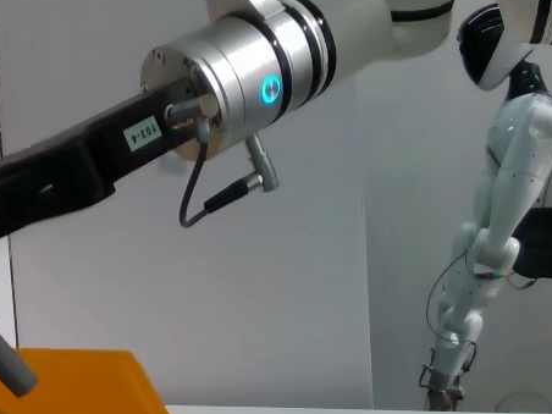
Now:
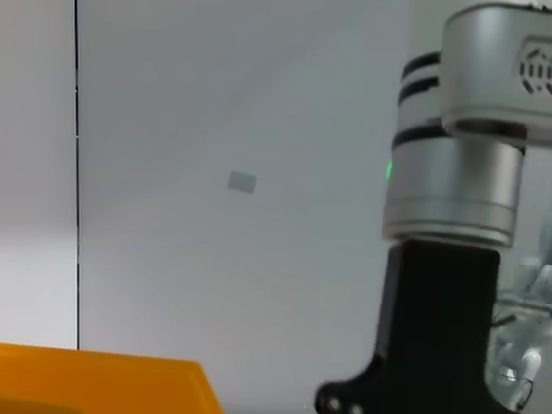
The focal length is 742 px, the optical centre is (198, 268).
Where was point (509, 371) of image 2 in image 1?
[453, 335]
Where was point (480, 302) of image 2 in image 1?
moved
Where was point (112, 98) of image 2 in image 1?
[32, 86]
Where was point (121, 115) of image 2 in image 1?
[42, 103]
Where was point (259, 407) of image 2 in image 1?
[205, 390]
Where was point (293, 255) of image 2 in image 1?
[228, 235]
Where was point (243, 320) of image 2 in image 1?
[183, 304]
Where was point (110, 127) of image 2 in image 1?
[32, 116]
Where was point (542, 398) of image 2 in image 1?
[487, 359]
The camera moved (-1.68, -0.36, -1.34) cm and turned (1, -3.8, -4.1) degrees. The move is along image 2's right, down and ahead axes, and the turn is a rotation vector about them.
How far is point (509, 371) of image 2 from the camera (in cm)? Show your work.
In image 1: (453, 335)
Lens distortion: small
Corrected for the turn = (453, 335) rotated by (-1, 3.8, 4.1) degrees = (504, 370)
Disparity in x = 504 - 509 = -5 px, too small to triangulate
Depth by eye ≈ 177.1 cm
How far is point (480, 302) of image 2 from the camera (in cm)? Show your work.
In image 1: it moved, so can't triangulate
Depth by eye ≈ 30.6 cm
